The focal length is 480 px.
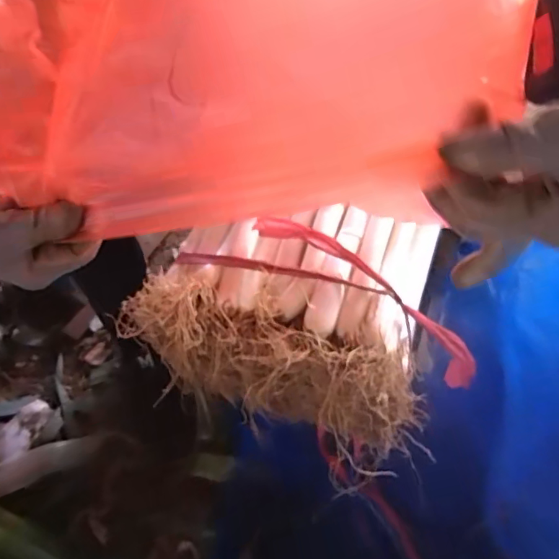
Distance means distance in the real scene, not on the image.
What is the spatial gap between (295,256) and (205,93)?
0.567 feet

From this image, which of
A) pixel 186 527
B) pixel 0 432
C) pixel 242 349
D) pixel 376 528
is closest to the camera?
pixel 242 349

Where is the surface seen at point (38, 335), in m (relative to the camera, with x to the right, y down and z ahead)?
(-0.406, 0.089, 0.839)

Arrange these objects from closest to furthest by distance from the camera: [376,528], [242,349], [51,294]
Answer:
[242,349]
[376,528]
[51,294]

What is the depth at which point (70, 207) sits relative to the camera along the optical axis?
1.101 feet

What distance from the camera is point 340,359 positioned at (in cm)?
37.8

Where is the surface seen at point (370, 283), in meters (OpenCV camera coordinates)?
(0.076, 0.001, 0.398)

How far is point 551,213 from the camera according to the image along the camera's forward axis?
238 millimetres

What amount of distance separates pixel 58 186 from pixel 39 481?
1.601 feet

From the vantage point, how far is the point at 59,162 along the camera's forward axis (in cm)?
33.2

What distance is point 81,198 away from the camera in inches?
13.34

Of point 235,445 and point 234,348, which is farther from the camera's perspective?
point 235,445

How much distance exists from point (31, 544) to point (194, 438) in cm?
21.4

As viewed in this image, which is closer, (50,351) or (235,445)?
(235,445)

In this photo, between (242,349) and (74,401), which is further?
(74,401)

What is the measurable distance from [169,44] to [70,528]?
59.6 cm

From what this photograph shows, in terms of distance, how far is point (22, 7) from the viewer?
12.12 inches

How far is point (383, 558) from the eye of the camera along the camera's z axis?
555mm

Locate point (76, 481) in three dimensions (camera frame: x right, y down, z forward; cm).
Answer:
(-26.5, 26.0, 67.5)

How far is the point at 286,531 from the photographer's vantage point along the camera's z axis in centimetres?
62.7

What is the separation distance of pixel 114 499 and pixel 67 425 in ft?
0.456

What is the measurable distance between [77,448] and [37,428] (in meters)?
0.066

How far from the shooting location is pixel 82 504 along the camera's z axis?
0.657 meters
